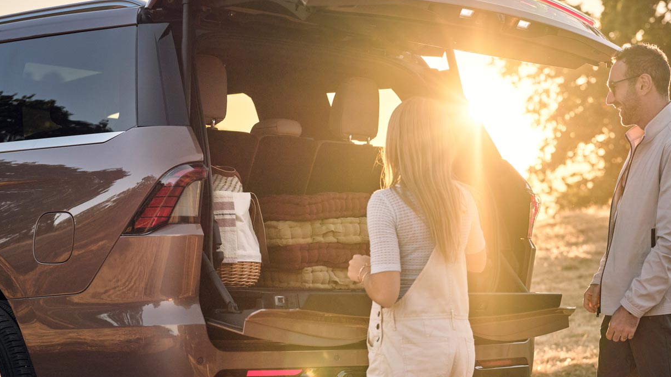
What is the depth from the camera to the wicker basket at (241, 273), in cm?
393.0
